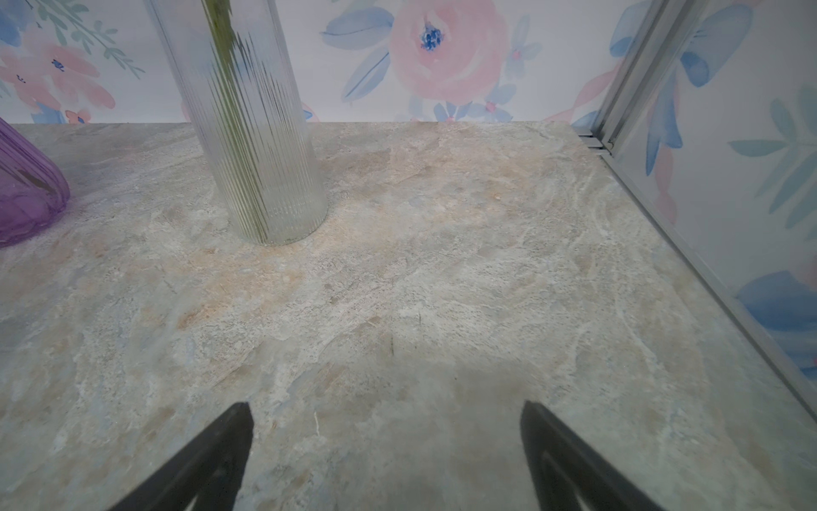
left or right the vase located at (222, 38):
left
gripper advance to level with the vase located at (222, 38):
14 cm
